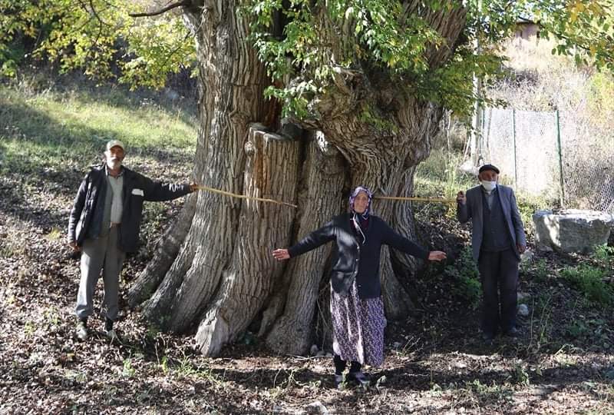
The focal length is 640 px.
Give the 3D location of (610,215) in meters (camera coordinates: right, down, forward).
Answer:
(4.37, 0.12, 9.14)

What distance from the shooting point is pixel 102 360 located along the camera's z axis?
574 cm

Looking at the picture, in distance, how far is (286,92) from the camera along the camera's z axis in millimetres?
5270

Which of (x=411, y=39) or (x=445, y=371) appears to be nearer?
(x=411, y=39)

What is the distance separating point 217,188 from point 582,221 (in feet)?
16.8

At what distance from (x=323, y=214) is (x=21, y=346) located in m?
3.04

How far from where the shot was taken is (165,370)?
5727 mm

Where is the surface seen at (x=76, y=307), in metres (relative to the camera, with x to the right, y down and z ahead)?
(-2.20, 0.95, 6.07)

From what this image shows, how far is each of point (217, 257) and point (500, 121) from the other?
8.26 m

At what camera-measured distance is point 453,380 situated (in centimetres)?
562

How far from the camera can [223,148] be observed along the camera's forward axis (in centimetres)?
647

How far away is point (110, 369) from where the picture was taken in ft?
18.5

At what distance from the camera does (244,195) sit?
6.38m

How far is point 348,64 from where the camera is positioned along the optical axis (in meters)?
5.16

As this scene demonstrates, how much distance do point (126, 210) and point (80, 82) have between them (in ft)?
41.1

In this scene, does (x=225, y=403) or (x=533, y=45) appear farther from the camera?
(x=533, y=45)

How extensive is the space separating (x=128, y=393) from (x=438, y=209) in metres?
5.40

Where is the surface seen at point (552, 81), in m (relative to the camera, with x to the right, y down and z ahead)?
(6.61, -3.39, 17.08)

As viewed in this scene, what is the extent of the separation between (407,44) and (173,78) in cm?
1566

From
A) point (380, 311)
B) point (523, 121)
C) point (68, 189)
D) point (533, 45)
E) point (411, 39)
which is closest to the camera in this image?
point (411, 39)

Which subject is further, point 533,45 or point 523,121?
point 533,45

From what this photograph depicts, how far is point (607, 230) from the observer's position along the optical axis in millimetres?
8672

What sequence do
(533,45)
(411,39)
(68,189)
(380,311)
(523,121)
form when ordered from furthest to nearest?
(533,45), (523,121), (68,189), (380,311), (411,39)
